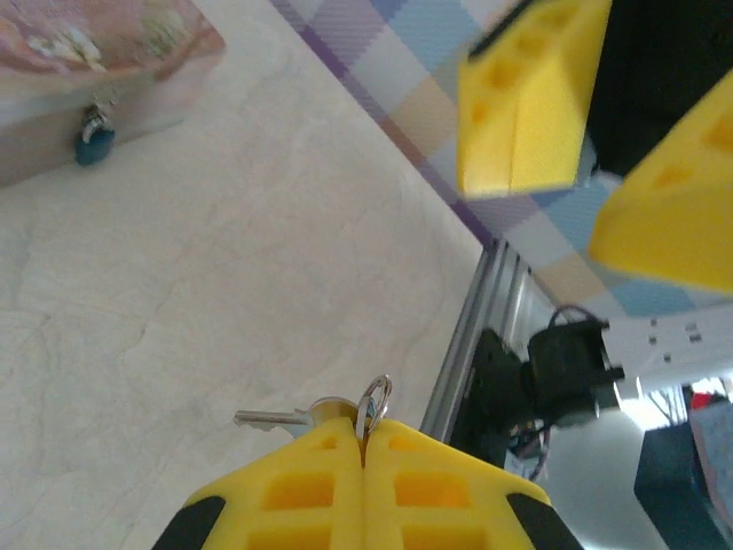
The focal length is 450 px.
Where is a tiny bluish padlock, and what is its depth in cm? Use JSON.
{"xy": [95, 140], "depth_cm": 29.4}
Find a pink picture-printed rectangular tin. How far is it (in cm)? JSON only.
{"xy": [143, 54], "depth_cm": 29.2}
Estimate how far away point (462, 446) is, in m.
0.444
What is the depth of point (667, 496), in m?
0.598
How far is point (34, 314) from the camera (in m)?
0.264
